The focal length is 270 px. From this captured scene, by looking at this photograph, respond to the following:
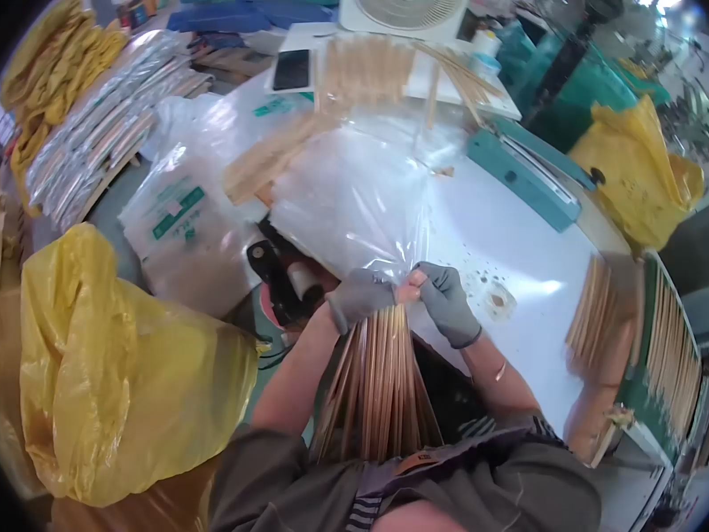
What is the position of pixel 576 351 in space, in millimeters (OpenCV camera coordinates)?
(469, 183, 413)

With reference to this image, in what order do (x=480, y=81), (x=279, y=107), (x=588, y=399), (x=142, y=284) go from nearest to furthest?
1. (x=588, y=399)
2. (x=480, y=81)
3. (x=279, y=107)
4. (x=142, y=284)

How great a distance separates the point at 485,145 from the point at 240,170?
19.32 inches

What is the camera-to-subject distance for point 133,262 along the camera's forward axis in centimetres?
81.6

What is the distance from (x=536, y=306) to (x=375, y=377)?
14.53 inches

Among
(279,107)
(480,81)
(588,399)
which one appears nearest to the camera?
(588,399)

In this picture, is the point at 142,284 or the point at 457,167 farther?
the point at 142,284

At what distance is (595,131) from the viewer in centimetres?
39.0

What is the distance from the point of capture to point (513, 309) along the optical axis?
1.469 ft

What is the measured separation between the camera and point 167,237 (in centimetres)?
79.5

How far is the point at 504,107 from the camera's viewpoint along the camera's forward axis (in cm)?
47.5

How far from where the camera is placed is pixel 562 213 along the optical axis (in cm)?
47.4

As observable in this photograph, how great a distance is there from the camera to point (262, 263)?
65.2 centimetres

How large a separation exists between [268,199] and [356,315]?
295 mm

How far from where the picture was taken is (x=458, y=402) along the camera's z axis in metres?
0.43

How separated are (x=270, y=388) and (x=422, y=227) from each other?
32.7cm

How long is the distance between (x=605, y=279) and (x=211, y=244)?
116.2cm

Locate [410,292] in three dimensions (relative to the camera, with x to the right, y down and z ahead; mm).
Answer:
(65, 32, 314)

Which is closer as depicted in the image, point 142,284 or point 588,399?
point 588,399

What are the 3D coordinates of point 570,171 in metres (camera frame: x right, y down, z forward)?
(0.446, -0.201, 0.407)

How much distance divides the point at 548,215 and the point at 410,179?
13.99 inches

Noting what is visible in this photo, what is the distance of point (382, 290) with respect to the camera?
0.31 metres
